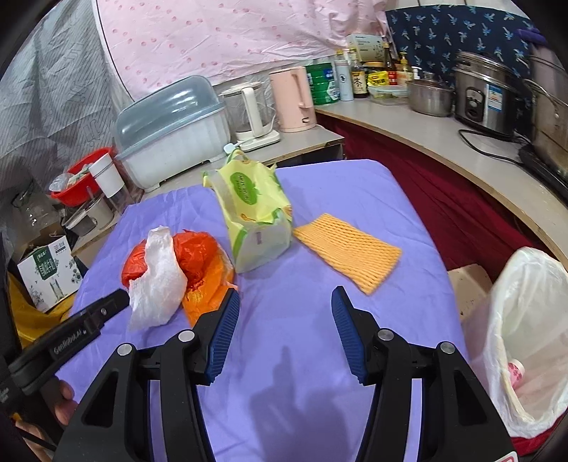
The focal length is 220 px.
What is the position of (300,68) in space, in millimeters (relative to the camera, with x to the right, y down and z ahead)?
(48, -540, 543)

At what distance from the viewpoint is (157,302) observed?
23.0 centimetres

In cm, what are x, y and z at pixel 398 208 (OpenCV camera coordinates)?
(18.1, -5.0, 31.7)

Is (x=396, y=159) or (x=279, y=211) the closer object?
(x=279, y=211)

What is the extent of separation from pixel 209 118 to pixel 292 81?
303 millimetres

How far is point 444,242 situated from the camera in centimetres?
52.7

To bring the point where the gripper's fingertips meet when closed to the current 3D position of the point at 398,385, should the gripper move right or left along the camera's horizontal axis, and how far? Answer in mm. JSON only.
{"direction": "right", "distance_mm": 34}

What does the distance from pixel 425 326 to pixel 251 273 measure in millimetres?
221

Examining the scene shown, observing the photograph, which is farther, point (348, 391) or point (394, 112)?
point (394, 112)

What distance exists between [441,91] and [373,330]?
797 mm

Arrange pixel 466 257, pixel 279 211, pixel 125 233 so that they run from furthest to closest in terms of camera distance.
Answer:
1. pixel 466 257
2. pixel 125 233
3. pixel 279 211

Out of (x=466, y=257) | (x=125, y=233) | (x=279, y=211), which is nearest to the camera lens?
(x=279, y=211)

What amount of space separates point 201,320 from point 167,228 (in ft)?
0.648

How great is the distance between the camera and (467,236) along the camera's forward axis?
428mm

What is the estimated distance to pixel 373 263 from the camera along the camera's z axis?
23.9cm

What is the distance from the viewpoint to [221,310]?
0.097m

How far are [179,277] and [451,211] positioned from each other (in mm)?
600

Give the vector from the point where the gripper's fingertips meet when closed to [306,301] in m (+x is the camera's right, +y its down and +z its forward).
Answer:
(0.022, 0.034, 0.111)

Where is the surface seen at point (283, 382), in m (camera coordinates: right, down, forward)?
(-0.002, 0.137, 0.178)

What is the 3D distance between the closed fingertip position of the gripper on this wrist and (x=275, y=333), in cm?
11.0

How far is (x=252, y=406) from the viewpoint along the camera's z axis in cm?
16.4

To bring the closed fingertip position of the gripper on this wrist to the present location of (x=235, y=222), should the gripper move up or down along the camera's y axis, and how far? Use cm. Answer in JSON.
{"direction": "up", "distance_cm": 5.4}

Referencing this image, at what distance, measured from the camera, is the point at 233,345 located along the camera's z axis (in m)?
0.215

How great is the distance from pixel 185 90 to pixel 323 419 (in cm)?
84.0

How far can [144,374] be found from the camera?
0.061 m

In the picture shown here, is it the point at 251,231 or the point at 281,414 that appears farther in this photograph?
the point at 251,231

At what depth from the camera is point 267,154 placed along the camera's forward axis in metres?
0.629
